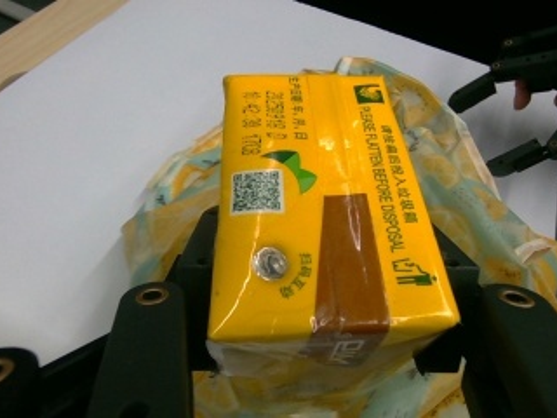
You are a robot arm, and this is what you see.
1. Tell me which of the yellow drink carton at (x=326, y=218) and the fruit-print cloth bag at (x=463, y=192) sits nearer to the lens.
The yellow drink carton
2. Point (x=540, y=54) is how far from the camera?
11.8 inches
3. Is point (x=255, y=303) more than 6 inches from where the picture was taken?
Nope
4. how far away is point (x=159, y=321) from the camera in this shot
2.6 inches
